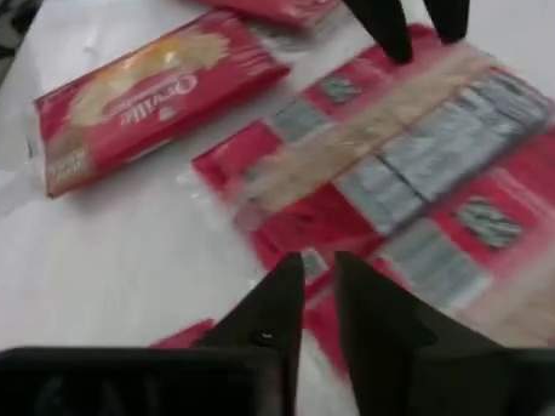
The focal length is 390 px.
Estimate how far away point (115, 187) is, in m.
0.232
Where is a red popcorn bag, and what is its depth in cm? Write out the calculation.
Location: (129, 107)
Opposite edges: (45, 150), (257, 43)
Apparent size = sqrt((257 - 45)**2 + (150 - 43)**2) = 237 px
Real size ~ 14.7 cm
Distance = focal length * real size / apparent size = 390 * 14.7 / 237 = 24.2 cm
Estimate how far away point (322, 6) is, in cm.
26.0
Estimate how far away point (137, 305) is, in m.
0.191
